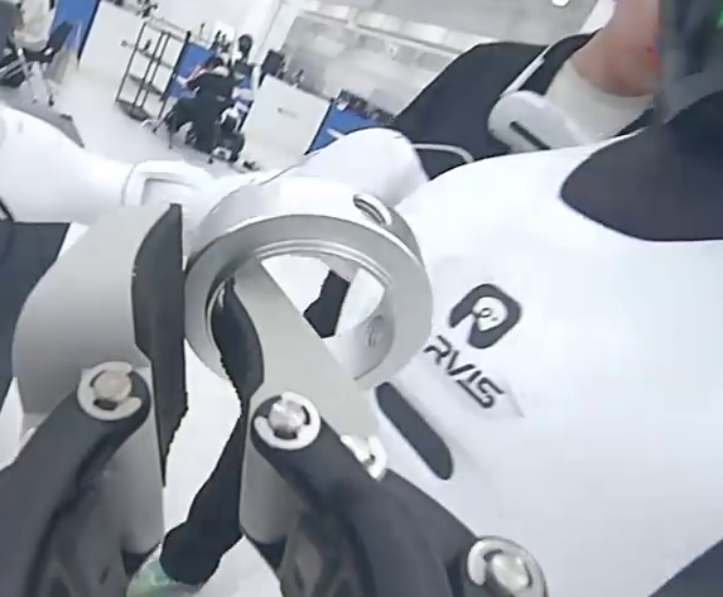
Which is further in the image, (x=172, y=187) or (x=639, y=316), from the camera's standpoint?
(x=172, y=187)

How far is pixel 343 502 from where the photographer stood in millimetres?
82

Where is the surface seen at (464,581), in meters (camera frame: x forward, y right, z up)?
(0.080, 0.012, -0.034)

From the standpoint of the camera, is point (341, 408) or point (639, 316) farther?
point (639, 316)

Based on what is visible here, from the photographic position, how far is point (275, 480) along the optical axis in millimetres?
86

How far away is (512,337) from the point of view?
1.048 ft

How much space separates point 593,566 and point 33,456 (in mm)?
276

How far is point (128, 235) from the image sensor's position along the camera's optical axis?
0.346 feet

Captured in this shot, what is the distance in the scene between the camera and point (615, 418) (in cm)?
29.7

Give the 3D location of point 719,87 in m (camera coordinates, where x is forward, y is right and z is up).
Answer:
(0.356, 0.184, 0.110)

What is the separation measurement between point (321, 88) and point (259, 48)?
2.815 feet

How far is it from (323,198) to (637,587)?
24.8 cm

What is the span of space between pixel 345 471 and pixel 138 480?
0.030m

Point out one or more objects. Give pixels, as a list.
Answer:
- silver metal ring (298, 211)

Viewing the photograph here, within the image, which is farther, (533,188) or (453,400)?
(533,188)

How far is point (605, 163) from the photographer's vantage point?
15.05 inches

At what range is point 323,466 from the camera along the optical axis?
86 millimetres

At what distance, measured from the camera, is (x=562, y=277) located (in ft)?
1.088
